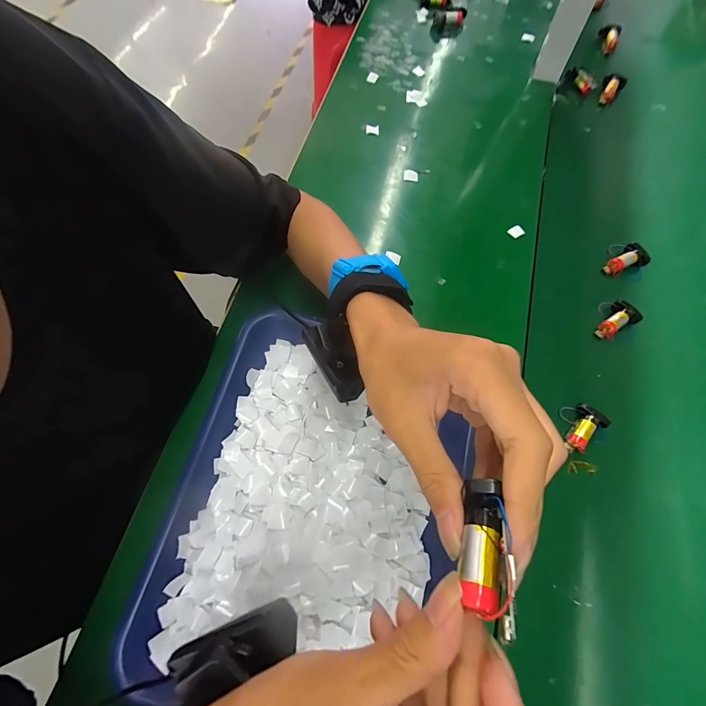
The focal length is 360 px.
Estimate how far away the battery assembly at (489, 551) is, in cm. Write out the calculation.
Opposite edges: (496, 479), (496, 639)
Actual size ≈ 6.1 cm
Size in the image = 639 − 479 = 160 px
Depth = focal length × actual size / size in the image = 360 × 6.1 / 160 = 13.7 cm
